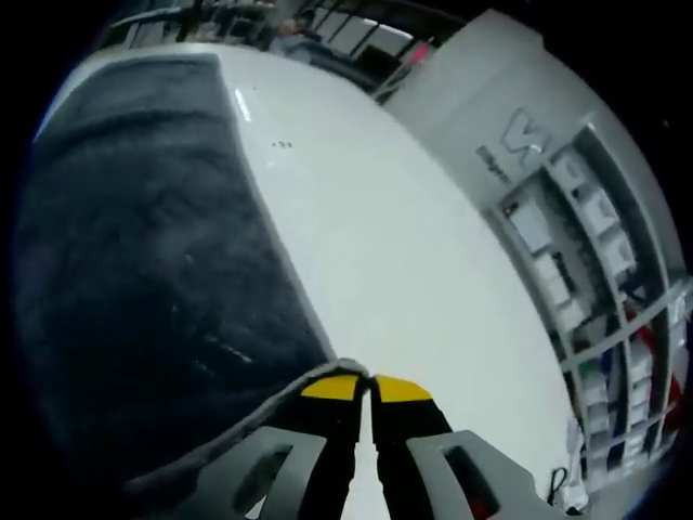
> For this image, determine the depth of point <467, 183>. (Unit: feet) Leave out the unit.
6.7
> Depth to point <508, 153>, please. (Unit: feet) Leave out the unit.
5.5
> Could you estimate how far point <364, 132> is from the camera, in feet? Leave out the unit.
1.3
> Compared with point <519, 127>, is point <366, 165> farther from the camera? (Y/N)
N
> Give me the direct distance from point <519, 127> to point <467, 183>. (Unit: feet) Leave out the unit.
2.8
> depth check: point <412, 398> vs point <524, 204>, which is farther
point <524, 204>
